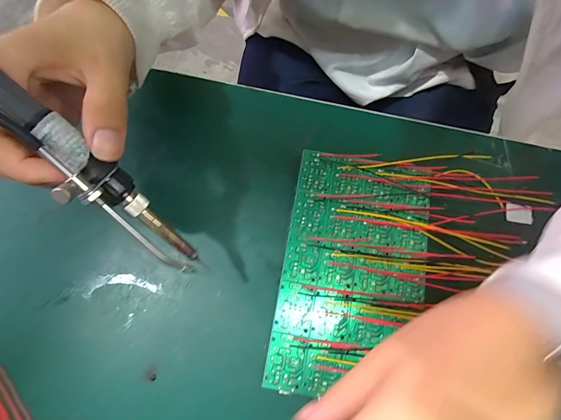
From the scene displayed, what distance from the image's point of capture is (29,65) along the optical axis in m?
0.152

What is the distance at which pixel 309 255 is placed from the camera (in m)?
0.236

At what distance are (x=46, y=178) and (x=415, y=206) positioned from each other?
234 mm

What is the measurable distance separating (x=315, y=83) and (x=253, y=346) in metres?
0.304

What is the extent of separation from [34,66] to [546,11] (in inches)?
12.37

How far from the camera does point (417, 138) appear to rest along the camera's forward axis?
28.8cm

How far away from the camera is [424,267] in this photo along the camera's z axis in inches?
9.16

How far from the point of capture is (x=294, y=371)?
213mm

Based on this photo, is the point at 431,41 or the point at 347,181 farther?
the point at 431,41

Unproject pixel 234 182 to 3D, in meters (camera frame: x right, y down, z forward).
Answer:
(-0.037, -0.023, 0.266)

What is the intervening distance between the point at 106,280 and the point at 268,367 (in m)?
0.138

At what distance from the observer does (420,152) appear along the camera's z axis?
0.949 ft

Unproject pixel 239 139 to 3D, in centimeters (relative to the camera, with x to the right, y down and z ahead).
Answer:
(-3.4, -6.1, 27.8)

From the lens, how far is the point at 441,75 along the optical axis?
37.1cm

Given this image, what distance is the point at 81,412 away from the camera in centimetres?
21.9

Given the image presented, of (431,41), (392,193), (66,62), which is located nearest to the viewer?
(66,62)

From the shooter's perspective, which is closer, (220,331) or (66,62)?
(66,62)

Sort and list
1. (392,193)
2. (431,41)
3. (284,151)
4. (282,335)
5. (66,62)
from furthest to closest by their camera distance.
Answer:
1. (431,41)
2. (284,151)
3. (392,193)
4. (282,335)
5. (66,62)

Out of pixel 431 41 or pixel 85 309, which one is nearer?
pixel 85 309

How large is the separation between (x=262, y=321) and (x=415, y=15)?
32.0cm

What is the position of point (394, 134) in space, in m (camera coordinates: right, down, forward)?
(0.103, -0.069, 0.288)

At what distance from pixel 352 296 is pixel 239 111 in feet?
0.589

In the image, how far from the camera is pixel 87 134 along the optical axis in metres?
0.156
